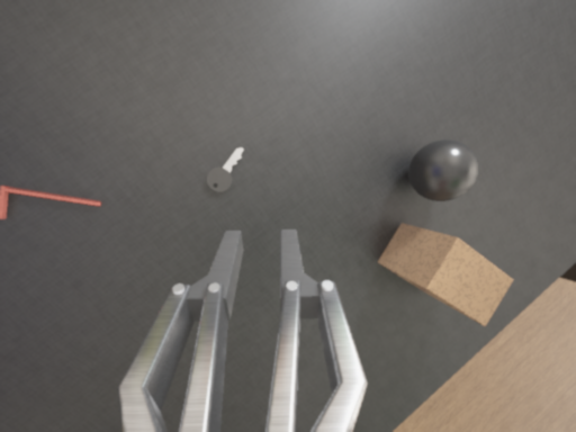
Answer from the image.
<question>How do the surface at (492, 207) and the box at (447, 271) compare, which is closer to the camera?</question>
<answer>Weighing the surface at (492, 207) against the box at (447, 271) for camera distance, the nearer is the box at (447, 271).</answer>
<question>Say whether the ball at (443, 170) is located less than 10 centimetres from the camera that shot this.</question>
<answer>no</answer>
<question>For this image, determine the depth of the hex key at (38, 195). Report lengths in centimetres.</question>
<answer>The hex key at (38, 195) lies at roughly 19.8 centimetres from the camera.</answer>
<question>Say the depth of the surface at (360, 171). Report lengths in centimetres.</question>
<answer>Seen from the camera, the surface at (360, 171) lies at a depth of 26.3 centimetres.</answer>
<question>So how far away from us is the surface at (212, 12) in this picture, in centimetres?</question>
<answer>The z-distance from the camera to the surface at (212, 12) is 21.2 centimetres.</answer>
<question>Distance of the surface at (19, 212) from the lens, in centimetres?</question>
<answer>In camera coordinates, the surface at (19, 212) has a depth of 20.0 centimetres.</answer>
